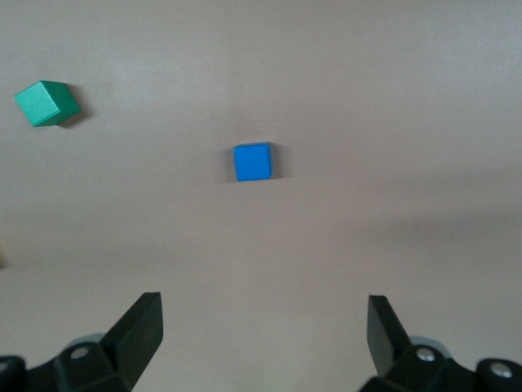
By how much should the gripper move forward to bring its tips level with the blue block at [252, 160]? Approximately 342mm.
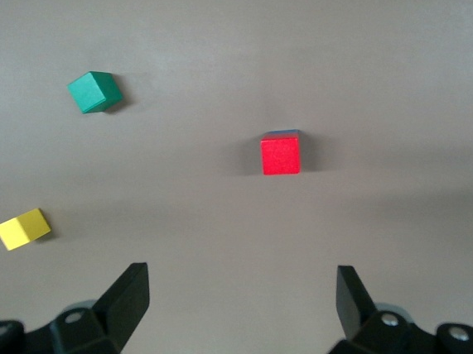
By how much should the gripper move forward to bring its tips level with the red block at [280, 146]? Approximately 266mm.
